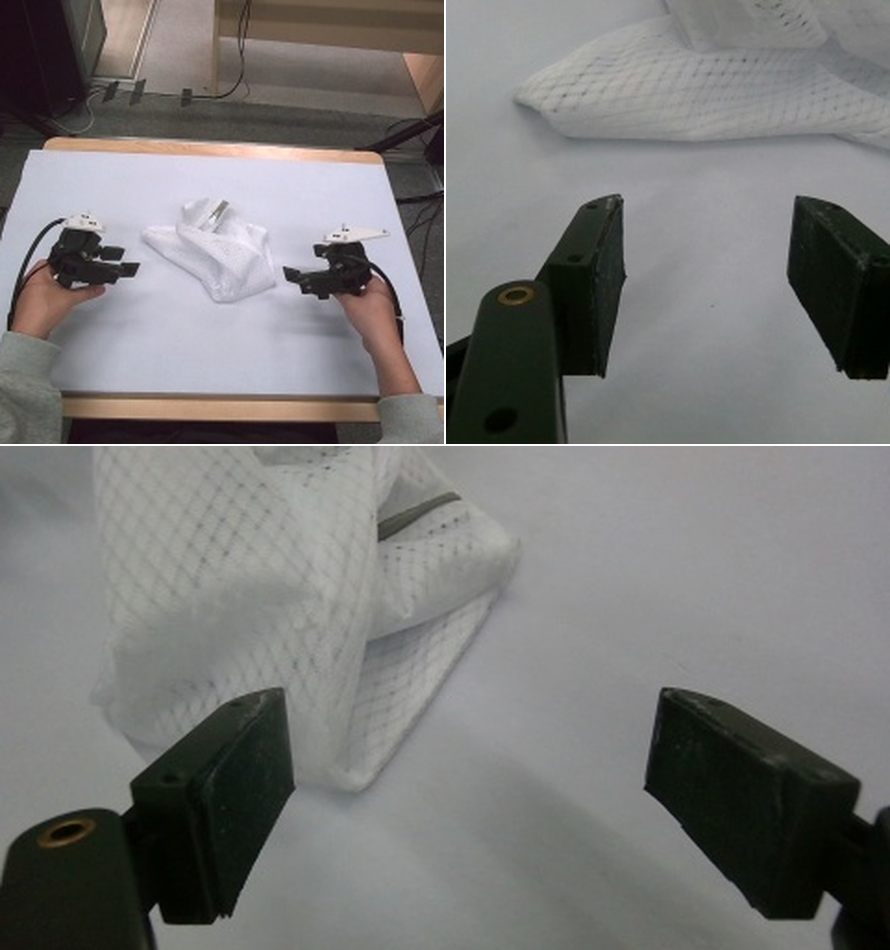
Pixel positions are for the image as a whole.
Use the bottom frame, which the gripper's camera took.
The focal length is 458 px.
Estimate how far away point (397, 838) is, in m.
0.14
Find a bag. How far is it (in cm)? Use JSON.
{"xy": [284, 604], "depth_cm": 14.0}
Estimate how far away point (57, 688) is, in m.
0.19
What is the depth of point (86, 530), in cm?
25.3
